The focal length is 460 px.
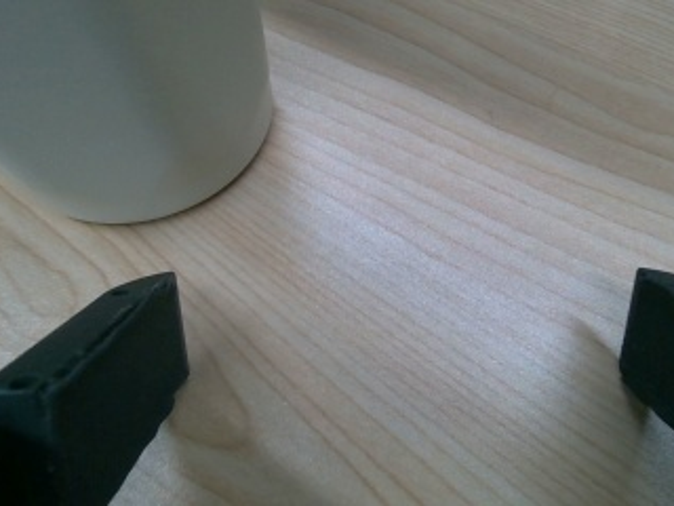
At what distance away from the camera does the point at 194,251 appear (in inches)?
4.36

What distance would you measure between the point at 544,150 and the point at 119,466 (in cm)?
11.6

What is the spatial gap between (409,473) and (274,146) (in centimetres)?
8.5

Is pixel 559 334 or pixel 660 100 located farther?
pixel 660 100

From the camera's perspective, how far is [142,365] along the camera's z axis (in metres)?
0.070

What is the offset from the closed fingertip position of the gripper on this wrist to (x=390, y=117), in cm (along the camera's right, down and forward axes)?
(0.0, -4.4, 1.5)

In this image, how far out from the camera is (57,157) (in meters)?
0.089

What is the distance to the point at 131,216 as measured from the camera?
11.0cm

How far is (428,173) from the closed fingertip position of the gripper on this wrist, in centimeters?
2.9

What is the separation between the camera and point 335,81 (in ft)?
0.438

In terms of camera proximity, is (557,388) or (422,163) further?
(422,163)

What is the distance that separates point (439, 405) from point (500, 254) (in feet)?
0.126

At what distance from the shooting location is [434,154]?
0.120 m

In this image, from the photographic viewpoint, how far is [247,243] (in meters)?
0.111

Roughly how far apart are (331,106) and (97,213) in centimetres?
6.6

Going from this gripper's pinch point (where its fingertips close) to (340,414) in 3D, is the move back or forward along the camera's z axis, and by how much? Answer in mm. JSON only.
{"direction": "back", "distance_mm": 19}

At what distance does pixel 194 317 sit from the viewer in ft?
0.339

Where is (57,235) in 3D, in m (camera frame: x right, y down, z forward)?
(-0.067, -0.004, 0.114)

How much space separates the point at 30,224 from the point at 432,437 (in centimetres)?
10.7

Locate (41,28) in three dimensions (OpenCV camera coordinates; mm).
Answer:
(-41, -31, 66)

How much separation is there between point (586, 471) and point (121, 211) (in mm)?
113

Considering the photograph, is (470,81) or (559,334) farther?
(470,81)

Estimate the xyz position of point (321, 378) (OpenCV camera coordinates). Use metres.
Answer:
(-0.003, 0.026, 0.096)

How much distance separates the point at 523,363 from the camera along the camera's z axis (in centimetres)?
9.5

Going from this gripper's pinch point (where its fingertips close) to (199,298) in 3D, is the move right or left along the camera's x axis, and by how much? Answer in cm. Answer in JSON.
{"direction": "left", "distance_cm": 4.6}
